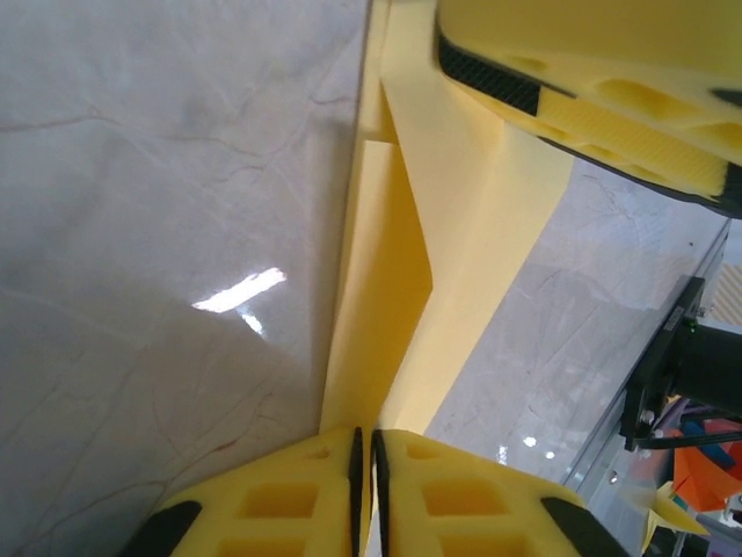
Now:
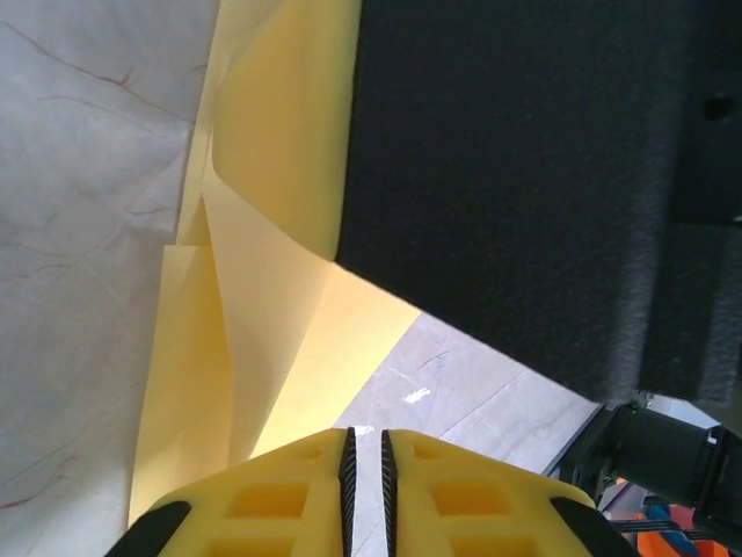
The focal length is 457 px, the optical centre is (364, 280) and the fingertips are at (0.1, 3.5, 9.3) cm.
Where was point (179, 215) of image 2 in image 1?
[358, 106]
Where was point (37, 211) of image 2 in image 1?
[232, 97]
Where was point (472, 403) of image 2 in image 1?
[574, 325]
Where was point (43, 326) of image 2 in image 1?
[240, 242]
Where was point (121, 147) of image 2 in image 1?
[306, 16]
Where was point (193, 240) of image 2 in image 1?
[382, 136]
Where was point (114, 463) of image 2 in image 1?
[305, 399]
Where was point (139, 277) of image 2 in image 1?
[323, 183]
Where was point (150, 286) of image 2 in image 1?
[332, 194]
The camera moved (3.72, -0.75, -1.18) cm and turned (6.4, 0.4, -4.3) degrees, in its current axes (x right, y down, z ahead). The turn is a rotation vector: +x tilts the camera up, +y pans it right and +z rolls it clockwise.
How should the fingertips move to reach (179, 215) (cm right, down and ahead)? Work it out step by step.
Match in image 1: (358, 106)
Lens distortion: small
Without the rotation = (358, 106) rotated by (-6.4, -0.4, 4.3) degrees = (366, 162)
Parallax in x = 366 - 179 = 187 px
Pixels from centre = 366 - 364 = 2 px
Depth = (focal length · move right - pixels from centre · move ahead) / parallax = (457 · 3.72 - 2 · (-1.18)) / 187 = (1700.04 - (-2.36)) / 187 = 1702.4 / 187 = 9.1 cm
Right of the camera = (x - centre x) · depth / focal length = (179 - 364) · 9.1 / 457 = -3.7 cm
Down from the camera = (y - centre y) · depth / focal length = (215 - 280) · 9.1 / 457 = -1.3 cm
From the fingertips = (right, down, depth) - fingertips = (-3.7, -1.3, 9.1) - (0.1, 3.5, 9.3) = (-3.8, -4.8, -0.2) cm
Between the fingers? no
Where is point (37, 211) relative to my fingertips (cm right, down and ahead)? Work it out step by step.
Match in image 1: (232, 97)
Lens distortion: small
Without the rotation = (232, 97) rotated by (-6.4, -0.4, 4.3) degrees = (245, 145)
Parallax in x = 245 - 37 = 208 px
Pixels from centre = 245 - 364 = -119 px
Depth = (focal length · move right - pixels from centre · move ahead) / parallax = (457 · 3.72 - (-119) · (-1.18)) / 208 = (1700.04 - 140.42) / 208 = 1559.62 / 208 = 7.5 cm
Right of the camera = (x - centre x) · depth / focal length = (37 - 364) · 7.5 / 457 = -5.4 cm
Down from the camera = (y - centre y) · depth / focal length = (211 - 280) · 7.5 / 457 = -1.1 cm
From the fingertips = (right, down, depth) - fingertips = (-5.4, -1.1, 7.5) - (0.1, 3.5, 9.3) = (-5.5, -4.6, -1.8) cm
Between the fingers? no
